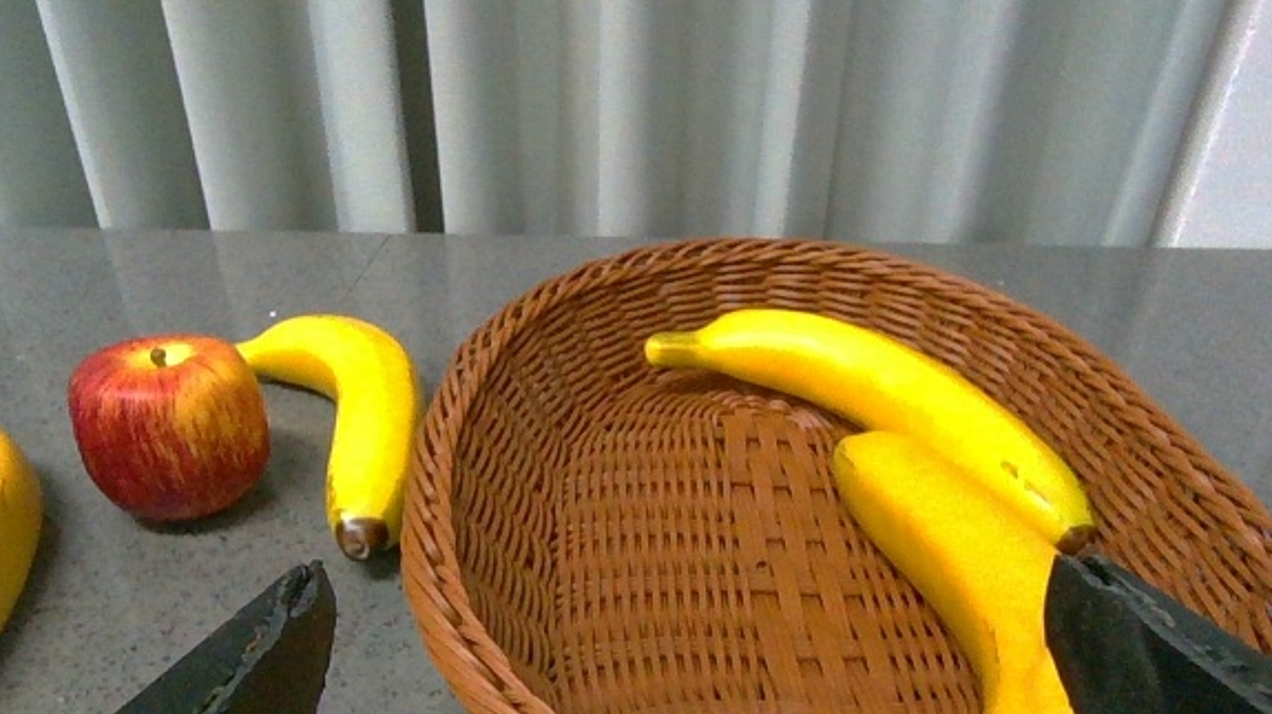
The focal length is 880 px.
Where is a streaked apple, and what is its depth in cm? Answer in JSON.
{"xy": [164, 407], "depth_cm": 32.5}
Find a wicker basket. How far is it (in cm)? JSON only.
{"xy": [651, 604], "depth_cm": 30.1}
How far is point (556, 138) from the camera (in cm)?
65.0
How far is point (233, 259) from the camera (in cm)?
59.8
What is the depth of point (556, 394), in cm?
38.6
